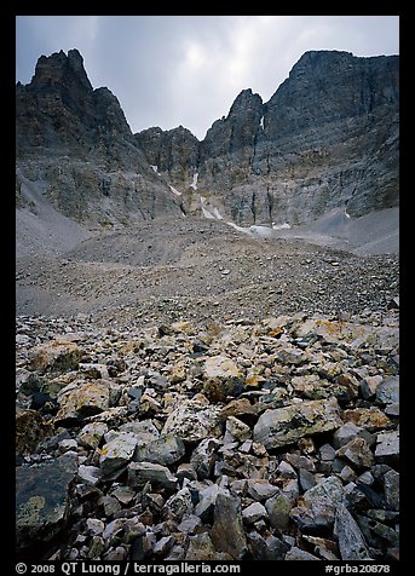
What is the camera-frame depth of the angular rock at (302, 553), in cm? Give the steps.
Opposite edges: (284, 558), (319, 559)
Real size parallel to the image plane ≈ 22.5 cm
Size in pixels = sqrt((319 - 284)^2 + (559 - 558)^2) = 35 px
Focal length ≈ 300 px
Depth = focal length * real size / size in pixels = 300 * 22.5 / 35 = 192.9 cm
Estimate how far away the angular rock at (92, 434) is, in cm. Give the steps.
Opposite edges: (99, 422), (84, 447)
Real size parallel to the image plane ≈ 31.7 cm
Size in pixels = sqrt((99 - 84)^2 + (447 - 422)^2) = 29 px
Depth = focal length * real size / size in pixels = 300 * 31.7 / 29 = 327.9 cm
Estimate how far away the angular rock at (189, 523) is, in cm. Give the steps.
Opposite edges: (195, 514), (184, 533)
Real size parallel to the image plane ≈ 15.9 cm
Size in pixels = sqrt((195 - 184)^2 + (533 - 514)^2) = 22 px
Depth = focal length * real size / size in pixels = 300 * 15.9 / 22 = 216.8 cm
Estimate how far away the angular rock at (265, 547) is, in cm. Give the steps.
Opposite edges: (248, 547), (288, 547)
Real size parallel to the image plane ≈ 26.1 cm
Size in pixels = 288 - 248 = 40 px
Depth = focal length * real size / size in pixels = 300 * 26.1 / 40 = 195.8 cm
